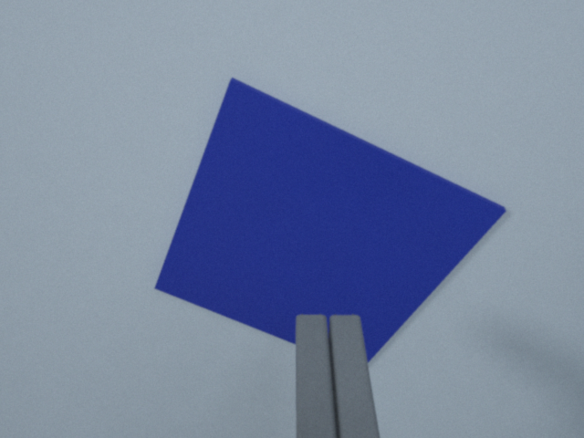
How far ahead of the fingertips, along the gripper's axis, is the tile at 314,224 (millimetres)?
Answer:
55 millimetres
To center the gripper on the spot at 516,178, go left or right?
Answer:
right
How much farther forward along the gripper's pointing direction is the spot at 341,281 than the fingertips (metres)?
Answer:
0.054 metres
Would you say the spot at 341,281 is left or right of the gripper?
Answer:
right
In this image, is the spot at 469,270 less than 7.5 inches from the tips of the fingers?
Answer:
yep
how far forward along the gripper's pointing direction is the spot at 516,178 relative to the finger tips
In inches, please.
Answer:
1.9 inches
